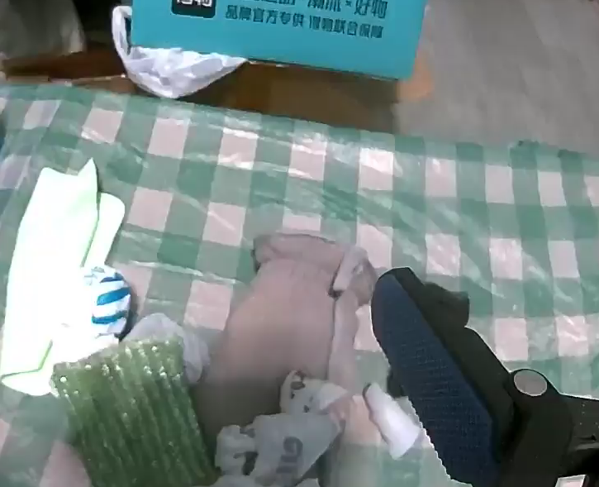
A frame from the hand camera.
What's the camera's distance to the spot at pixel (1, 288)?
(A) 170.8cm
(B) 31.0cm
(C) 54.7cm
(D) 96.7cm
B
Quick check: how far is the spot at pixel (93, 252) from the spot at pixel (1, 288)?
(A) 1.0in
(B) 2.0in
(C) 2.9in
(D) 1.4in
C
